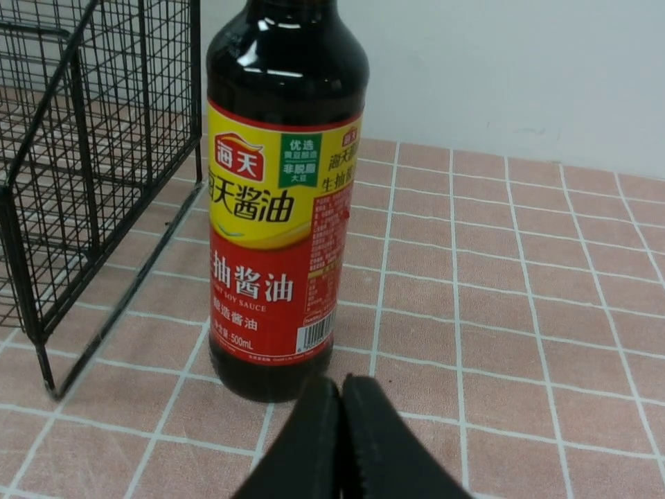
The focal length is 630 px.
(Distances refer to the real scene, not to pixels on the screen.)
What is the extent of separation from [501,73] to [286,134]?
0.397 metres

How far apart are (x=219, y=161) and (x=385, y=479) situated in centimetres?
18.4

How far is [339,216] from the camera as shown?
265 millimetres

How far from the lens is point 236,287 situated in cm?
27.8

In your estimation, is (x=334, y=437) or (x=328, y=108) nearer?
(x=334, y=437)

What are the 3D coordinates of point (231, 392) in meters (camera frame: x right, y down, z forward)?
(-0.053, 0.076, 0.330)

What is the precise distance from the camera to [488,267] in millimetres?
454

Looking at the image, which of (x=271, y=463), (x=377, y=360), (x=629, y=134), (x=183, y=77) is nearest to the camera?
(x=271, y=463)

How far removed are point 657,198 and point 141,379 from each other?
0.478 m

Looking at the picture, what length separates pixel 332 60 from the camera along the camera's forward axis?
0.221 m

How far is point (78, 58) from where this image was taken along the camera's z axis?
28.4 centimetres

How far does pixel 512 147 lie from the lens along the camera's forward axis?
1.995 ft

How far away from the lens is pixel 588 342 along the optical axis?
1.310 ft

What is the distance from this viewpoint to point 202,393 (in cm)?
32.8

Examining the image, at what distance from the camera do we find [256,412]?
1.056 feet

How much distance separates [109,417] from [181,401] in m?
0.035

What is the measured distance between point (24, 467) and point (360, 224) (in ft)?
0.934

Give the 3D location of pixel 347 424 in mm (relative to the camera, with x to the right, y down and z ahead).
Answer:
(2, 27, 96)

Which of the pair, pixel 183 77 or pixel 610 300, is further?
pixel 183 77

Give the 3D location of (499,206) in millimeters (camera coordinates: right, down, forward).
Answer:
(140, -36, 532)

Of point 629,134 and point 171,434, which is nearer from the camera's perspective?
point 171,434

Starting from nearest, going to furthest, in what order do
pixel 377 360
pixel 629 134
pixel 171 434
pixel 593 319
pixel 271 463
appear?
pixel 271 463
pixel 171 434
pixel 377 360
pixel 593 319
pixel 629 134

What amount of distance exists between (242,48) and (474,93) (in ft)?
1.321
